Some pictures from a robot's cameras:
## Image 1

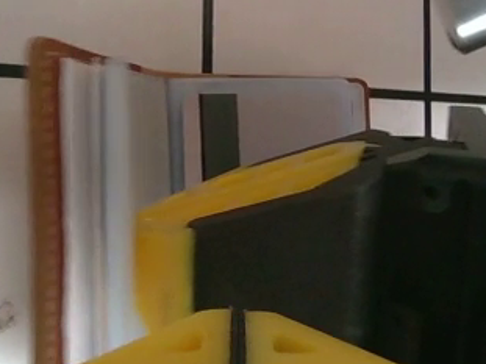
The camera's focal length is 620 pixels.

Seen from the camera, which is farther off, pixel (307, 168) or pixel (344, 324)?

pixel (307, 168)

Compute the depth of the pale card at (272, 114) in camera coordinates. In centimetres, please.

21.3

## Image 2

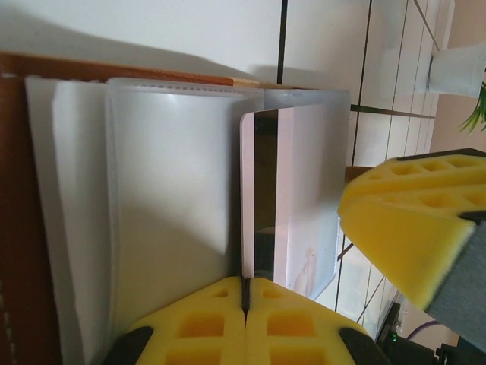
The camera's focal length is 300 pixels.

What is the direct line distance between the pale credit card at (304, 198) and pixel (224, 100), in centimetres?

5.0

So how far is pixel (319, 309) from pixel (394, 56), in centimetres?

24.2

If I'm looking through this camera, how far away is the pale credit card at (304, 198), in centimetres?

11.0

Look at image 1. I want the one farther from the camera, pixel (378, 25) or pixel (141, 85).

pixel (378, 25)

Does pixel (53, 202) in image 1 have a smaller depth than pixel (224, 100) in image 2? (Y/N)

N.

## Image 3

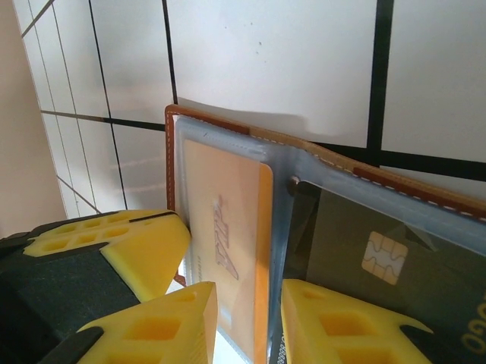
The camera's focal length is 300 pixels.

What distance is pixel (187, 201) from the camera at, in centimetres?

14.0

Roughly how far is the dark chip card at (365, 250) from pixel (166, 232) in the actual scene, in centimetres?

8.7

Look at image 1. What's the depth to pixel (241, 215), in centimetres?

11.8

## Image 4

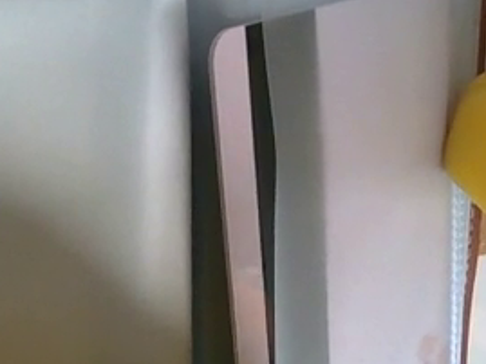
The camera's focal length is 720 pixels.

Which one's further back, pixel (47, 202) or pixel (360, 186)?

pixel (360, 186)

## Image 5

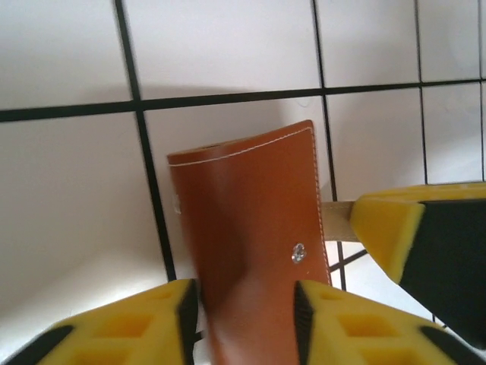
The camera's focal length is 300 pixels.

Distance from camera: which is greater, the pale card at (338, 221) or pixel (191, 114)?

pale card at (338, 221)

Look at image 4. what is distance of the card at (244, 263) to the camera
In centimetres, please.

8.7

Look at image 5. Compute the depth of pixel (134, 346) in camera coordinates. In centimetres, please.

5.7

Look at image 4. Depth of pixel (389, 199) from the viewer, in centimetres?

11.0

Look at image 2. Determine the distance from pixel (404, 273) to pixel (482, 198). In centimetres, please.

3.6

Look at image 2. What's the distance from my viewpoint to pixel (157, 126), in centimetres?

6.3

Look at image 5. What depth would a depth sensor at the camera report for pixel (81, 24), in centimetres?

10.1

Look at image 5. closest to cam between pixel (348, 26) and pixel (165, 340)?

pixel (165, 340)

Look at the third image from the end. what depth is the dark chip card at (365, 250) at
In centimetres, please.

7.3

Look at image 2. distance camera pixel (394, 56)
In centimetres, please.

24.2

